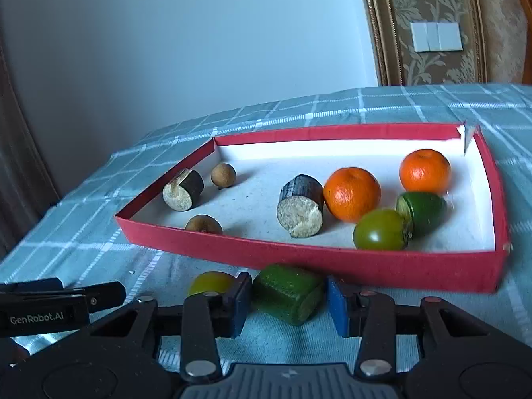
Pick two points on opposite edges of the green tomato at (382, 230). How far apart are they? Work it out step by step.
Real span ≈ 3.1 cm
Edge pixels: (353, 230), (403, 230)
Span in pixels = 403 - 353 = 50 px
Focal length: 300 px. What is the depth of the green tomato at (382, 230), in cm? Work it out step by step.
Depth = focal length * real span / span in pixels = 300 * 3.1 / 50 = 18.6 cm
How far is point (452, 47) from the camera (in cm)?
71.5
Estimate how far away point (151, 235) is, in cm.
23.8
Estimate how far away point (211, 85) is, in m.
0.829
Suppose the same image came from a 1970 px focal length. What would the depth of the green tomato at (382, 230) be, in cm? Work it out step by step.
Depth = focal length * real span / span in pixels = 1970 * 3.1 / 50 = 122.1 cm
